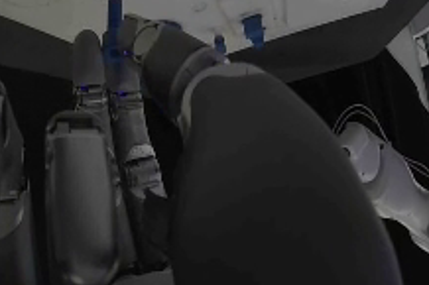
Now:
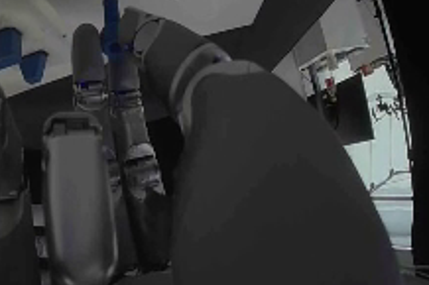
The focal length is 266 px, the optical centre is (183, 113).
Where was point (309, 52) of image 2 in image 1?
[424, 22]
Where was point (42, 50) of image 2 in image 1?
[263, 26]
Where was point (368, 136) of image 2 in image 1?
out of view
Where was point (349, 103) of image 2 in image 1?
out of view
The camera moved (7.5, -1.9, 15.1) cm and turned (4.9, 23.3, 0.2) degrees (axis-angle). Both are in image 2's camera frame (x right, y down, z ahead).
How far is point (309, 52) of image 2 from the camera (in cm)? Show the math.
In image 1: (424, 22)
Lens distortion: too large to triangulate
Depth ≈ 156.7 cm
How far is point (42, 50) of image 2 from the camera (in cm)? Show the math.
In image 1: (263, 26)
Lens distortion: too large to triangulate
Depth ≈ 18.9 cm
